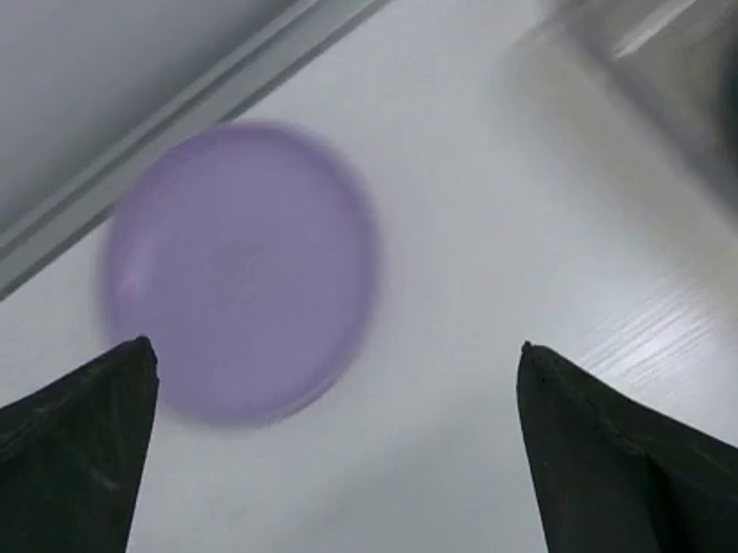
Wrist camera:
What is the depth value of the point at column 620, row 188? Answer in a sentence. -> From the lens, the point at column 620, row 188 is about 16.6 inches away.
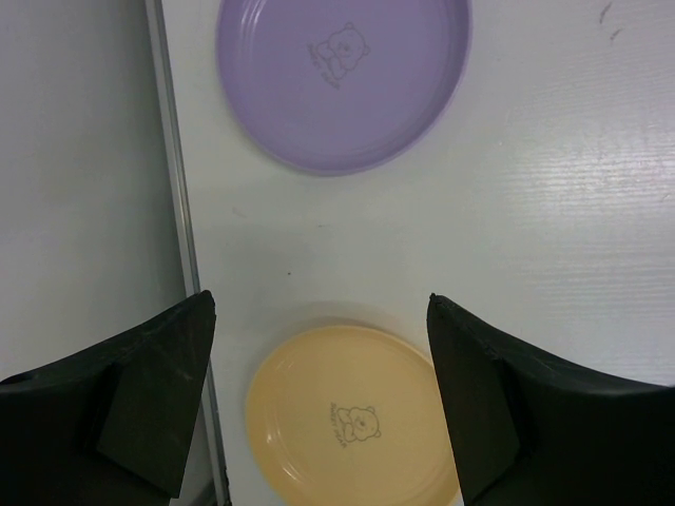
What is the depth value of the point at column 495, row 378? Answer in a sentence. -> From the lens, the point at column 495, row 378 is about 3.4 inches away.
